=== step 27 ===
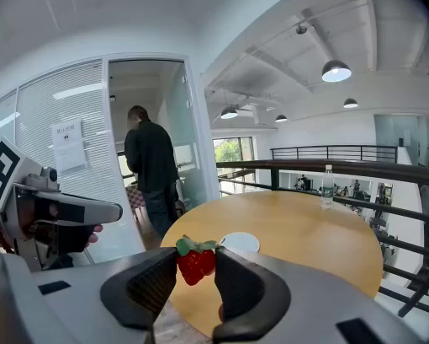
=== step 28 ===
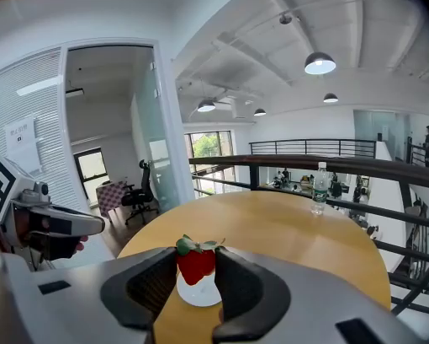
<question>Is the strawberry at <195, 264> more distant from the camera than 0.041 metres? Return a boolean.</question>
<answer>true</answer>
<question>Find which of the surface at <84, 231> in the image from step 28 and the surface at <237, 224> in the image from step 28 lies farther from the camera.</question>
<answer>surface at <237, 224> in the image from step 28</answer>
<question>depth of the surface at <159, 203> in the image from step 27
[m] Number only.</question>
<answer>1.34</answer>
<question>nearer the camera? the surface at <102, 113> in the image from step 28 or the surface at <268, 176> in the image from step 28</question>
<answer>surface at <102, 113> in the image from step 28</answer>
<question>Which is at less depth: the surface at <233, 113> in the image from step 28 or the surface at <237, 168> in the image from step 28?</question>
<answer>surface at <233, 113> in the image from step 28</answer>
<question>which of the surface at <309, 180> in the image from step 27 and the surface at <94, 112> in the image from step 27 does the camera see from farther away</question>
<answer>surface at <309, 180> in the image from step 27</answer>
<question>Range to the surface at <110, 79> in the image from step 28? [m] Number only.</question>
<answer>2.22</answer>
